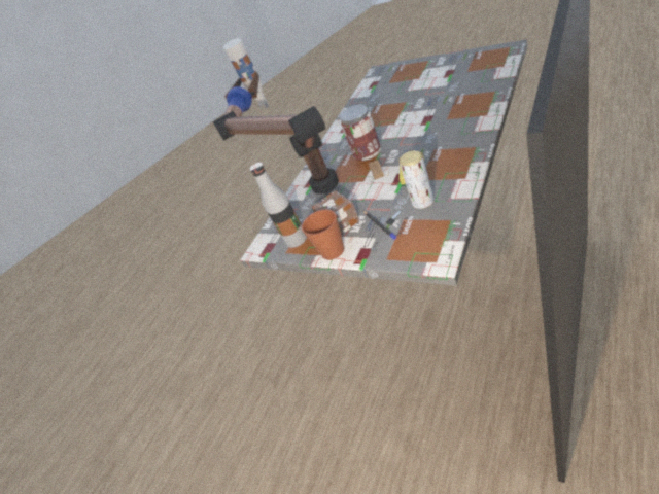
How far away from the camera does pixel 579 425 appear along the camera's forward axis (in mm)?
1513

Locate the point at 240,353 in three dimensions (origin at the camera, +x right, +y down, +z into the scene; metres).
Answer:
(-0.431, 0.516, 2.258)

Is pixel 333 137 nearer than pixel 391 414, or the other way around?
pixel 333 137

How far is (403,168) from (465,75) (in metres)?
0.648

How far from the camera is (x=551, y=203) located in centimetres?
75.3

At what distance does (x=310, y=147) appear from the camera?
3.968ft

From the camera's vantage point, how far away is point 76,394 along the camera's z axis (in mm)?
2458

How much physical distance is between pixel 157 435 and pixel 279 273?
990mm

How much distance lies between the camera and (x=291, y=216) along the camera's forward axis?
112.5 centimetres

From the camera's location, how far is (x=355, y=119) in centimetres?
125.6

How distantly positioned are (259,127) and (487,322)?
1.247m

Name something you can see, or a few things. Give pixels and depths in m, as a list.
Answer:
- can [416, 179]: 1.045 m
- bottle [244, 67]: 1.465 m
- box [341, 210]: 1.110 m

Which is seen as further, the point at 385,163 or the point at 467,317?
the point at 467,317

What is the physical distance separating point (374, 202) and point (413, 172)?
0.180 metres

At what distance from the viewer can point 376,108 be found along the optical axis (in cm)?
154.7

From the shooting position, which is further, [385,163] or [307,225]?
[385,163]

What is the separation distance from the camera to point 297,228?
114.7 centimetres

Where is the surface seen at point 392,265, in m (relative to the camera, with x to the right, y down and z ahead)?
(0.137, 0.039, 1.009)
